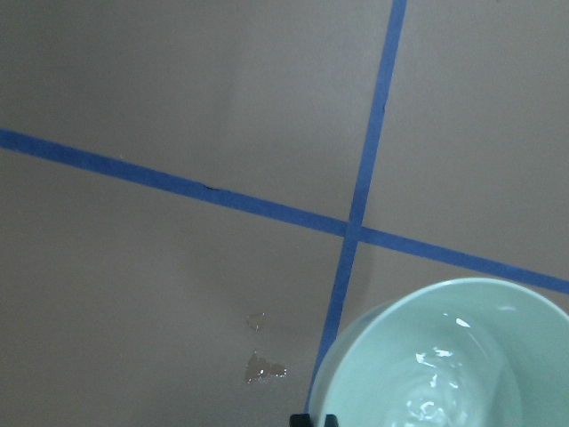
Which of the two, the spot at pixel (332, 333) or the spot at pixel (34, 271), is further from the camera?
spot at pixel (332, 333)
how far is it the spot at pixel (532, 135) to the spot at pixel (564, 228)
Report lengths in metres. Number only.
0.073
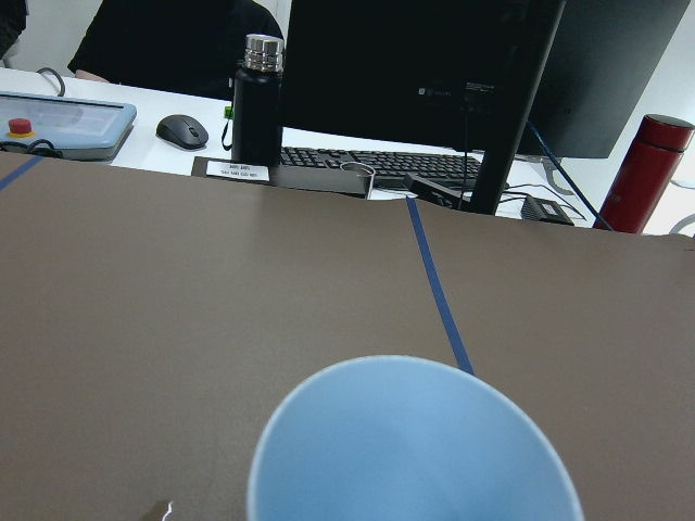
Which of the two, the spot at pixel (330, 284) or the spot at pixel (201, 195), is further from the camera?
spot at pixel (201, 195)
how far is it the spot at pixel (240, 435) to the spot at pixel (330, 284)
Report lengths in metres. Number only.
0.163
